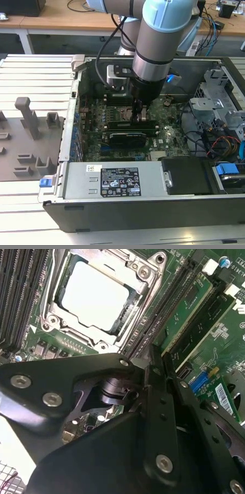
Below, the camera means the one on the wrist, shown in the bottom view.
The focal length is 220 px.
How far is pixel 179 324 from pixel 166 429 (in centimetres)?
9.4

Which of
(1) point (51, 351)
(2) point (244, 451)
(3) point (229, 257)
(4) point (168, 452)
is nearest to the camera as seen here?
(4) point (168, 452)

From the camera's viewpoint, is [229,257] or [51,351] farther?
[51,351]

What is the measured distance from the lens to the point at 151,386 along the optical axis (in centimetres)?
10.8

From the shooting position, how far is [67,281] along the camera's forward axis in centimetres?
16.2

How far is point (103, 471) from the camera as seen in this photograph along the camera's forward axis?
0.209 feet

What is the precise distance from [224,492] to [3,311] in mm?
202

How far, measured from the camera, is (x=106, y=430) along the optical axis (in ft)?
0.257

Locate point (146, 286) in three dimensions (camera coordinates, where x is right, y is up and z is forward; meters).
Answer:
(0.018, 0.062, 0.156)

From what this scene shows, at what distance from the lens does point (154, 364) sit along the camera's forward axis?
0.137m

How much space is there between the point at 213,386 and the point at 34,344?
163 mm

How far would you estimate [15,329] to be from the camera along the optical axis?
0.646 feet

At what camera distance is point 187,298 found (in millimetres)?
153

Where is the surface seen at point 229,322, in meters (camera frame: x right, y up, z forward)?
(0.085, 0.039, 0.164)

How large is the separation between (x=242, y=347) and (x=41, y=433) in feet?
0.548

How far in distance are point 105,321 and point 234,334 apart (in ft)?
0.346

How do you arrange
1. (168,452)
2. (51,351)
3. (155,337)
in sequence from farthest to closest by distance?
(51,351)
(155,337)
(168,452)

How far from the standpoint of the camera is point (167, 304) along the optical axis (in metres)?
0.163

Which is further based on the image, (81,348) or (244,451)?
(81,348)

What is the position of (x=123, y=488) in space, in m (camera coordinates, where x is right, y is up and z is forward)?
(0.000, -0.033, 0.061)

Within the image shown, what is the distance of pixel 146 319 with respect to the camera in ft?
0.567

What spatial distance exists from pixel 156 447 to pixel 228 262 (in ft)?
0.429

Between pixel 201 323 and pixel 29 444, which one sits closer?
pixel 29 444
